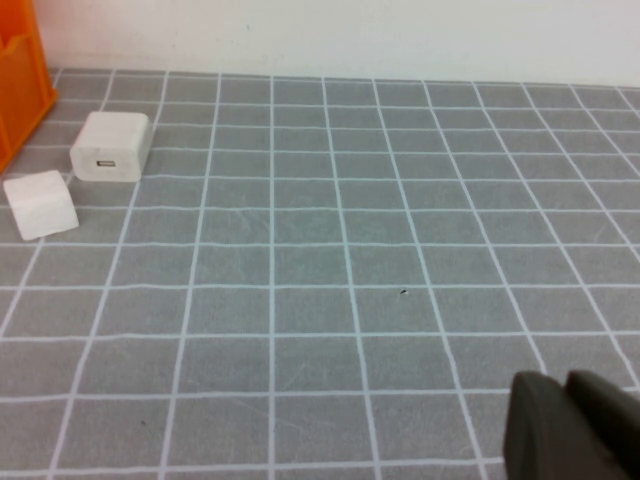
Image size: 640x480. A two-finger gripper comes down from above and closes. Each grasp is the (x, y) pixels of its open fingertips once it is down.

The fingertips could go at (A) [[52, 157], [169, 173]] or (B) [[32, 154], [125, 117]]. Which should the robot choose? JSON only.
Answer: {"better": "A", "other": "slips"}

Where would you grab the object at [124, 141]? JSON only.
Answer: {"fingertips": [[72, 179], [161, 135]]}

